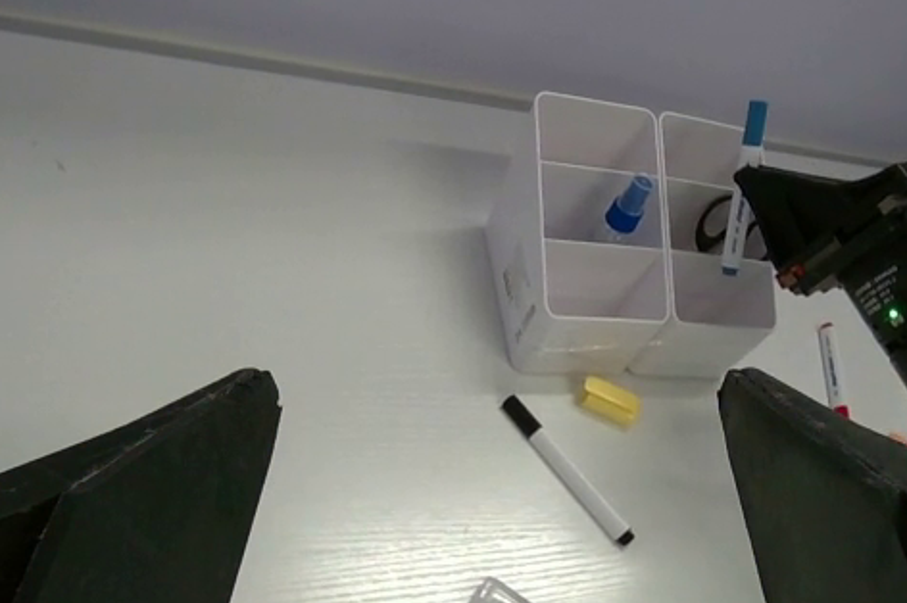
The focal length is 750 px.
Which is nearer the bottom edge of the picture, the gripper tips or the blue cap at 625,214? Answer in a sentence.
The gripper tips are closer to the bottom edge than the blue cap at 625,214.
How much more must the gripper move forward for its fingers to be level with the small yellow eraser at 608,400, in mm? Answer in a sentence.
The gripper's remaining advance to be level with the small yellow eraser at 608,400 is 193 mm.
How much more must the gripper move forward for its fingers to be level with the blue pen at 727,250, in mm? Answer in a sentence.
The gripper's remaining advance to be level with the blue pen at 727,250 is 292 mm.
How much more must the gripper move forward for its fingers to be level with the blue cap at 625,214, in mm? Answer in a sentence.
The gripper's remaining advance to be level with the blue cap at 625,214 is 282 mm.
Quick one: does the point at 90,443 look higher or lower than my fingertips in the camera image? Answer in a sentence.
The point at 90,443 is lower in the camera image.
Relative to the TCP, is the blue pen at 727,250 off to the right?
yep
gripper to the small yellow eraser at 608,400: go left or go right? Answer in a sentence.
Aligning the TCP with the small yellow eraser at 608,400 requires a shift to the right.
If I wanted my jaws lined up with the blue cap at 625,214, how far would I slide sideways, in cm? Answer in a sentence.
Compared with the fingertips, the blue cap at 625,214 sits off to the side by 7.3 cm to the right.
